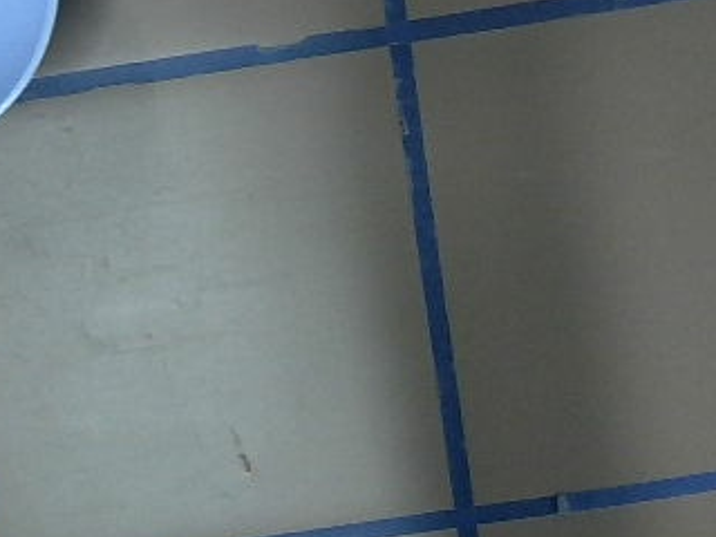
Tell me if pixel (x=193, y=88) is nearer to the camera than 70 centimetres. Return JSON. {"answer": true}
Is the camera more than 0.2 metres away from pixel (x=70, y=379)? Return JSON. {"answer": true}
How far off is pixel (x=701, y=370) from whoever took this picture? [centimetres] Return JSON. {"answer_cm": 51.9}
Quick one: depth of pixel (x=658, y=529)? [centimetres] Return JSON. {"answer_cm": 53.7}
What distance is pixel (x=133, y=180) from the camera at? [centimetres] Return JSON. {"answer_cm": 47.3}
